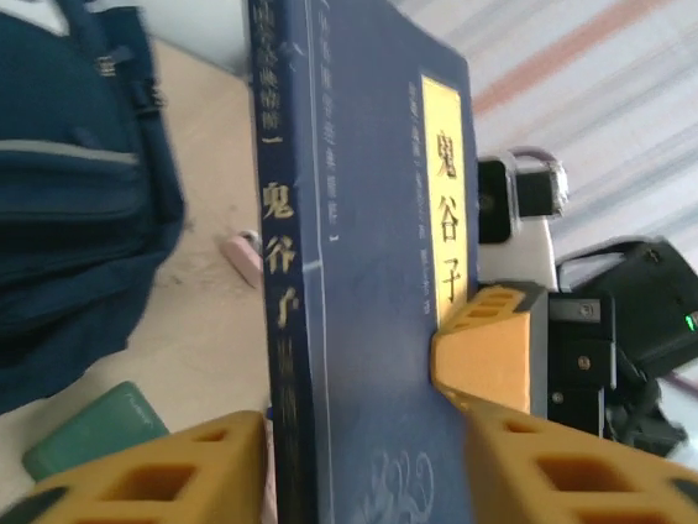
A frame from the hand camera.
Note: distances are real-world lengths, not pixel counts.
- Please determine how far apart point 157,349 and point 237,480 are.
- 33.6 centimeters
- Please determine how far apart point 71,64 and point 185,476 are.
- 36.7 centimeters
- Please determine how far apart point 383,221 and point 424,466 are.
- 6.8 centimeters
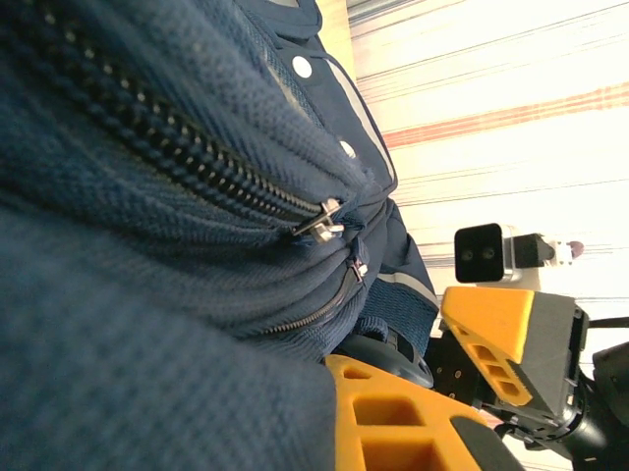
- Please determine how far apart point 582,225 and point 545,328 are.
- 51.5 centimeters
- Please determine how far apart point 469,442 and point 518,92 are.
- 64.6 centimeters
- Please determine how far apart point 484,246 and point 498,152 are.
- 41.6 centimeters
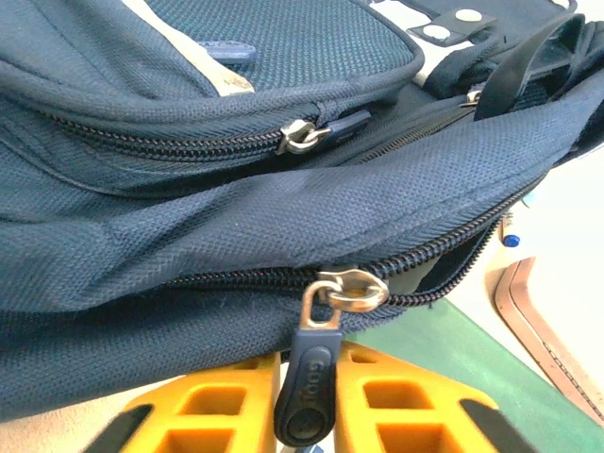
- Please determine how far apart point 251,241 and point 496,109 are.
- 9.0 centimeters
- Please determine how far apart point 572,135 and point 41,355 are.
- 14.3 centimeters
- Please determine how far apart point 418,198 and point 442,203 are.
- 0.6 centimeters
